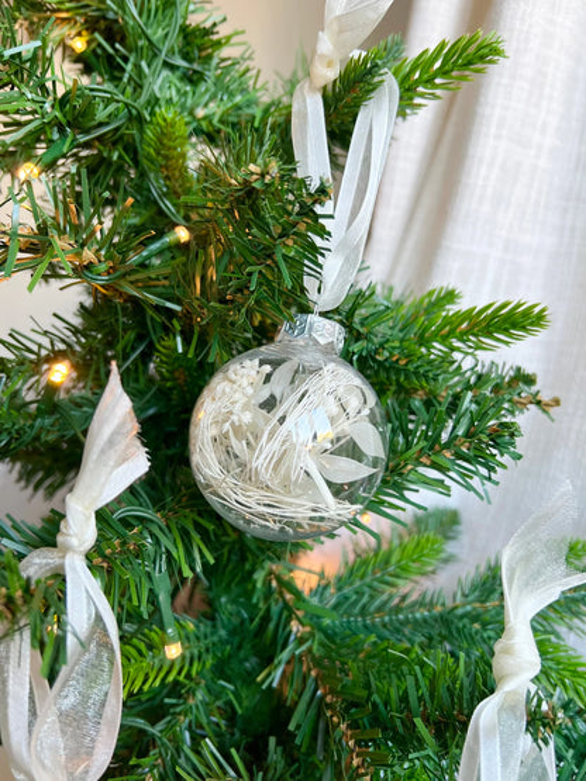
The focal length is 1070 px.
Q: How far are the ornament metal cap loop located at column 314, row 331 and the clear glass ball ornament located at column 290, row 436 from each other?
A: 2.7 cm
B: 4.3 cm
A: B
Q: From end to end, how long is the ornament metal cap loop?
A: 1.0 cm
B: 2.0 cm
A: B
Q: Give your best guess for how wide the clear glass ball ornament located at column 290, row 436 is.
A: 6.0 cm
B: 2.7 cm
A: A
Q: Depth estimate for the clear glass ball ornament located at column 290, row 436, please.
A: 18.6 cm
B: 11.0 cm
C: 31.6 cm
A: C
